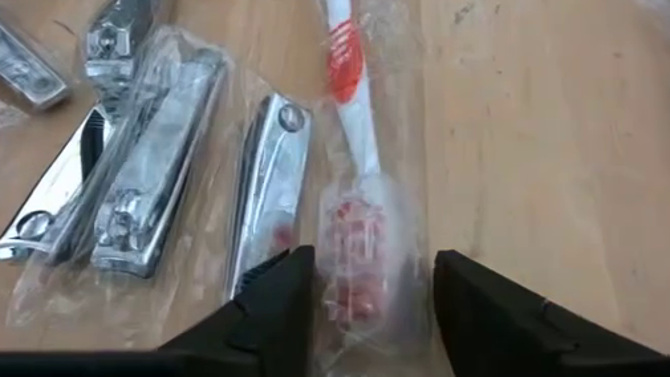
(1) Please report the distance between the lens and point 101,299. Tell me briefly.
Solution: Looking through the camera, point 101,299 is about 4.0 in away.
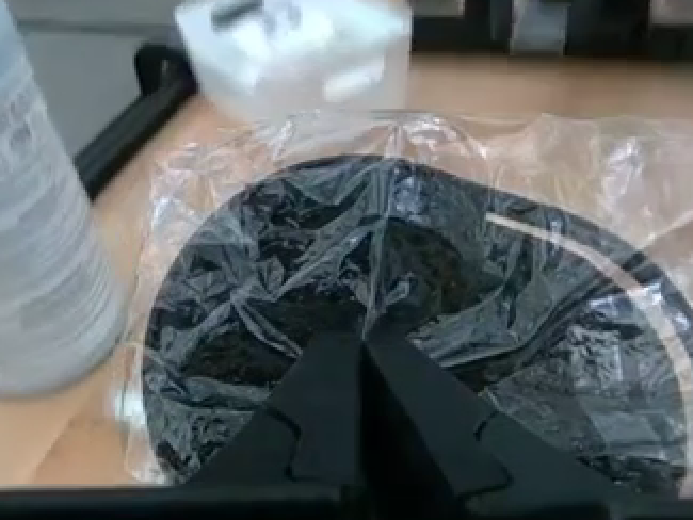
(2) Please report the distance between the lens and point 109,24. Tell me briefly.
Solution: Looking through the camera, point 109,24 is about 118.3 in away.
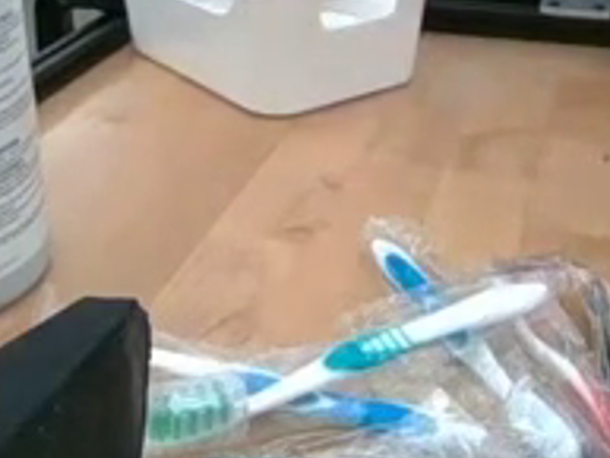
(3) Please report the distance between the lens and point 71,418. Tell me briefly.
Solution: Looking through the camera, point 71,418 is about 3.2 in away.
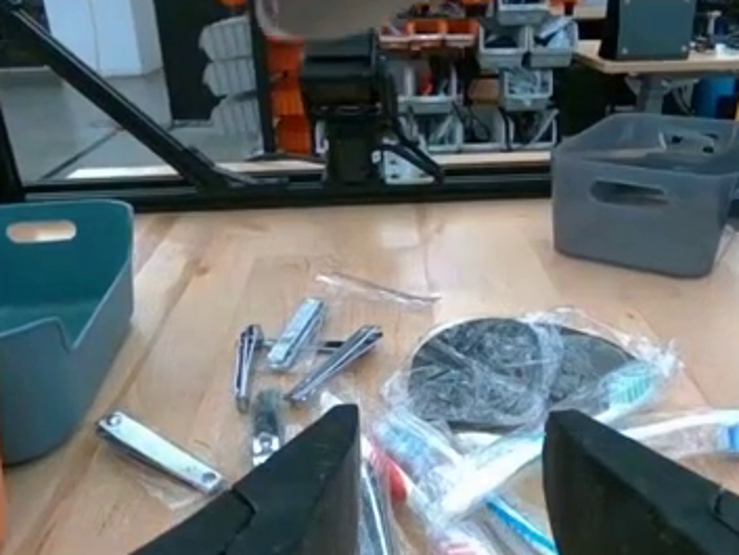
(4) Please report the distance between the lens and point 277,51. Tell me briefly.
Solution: Looking through the camera, point 277,51 is about 99.2 in away.
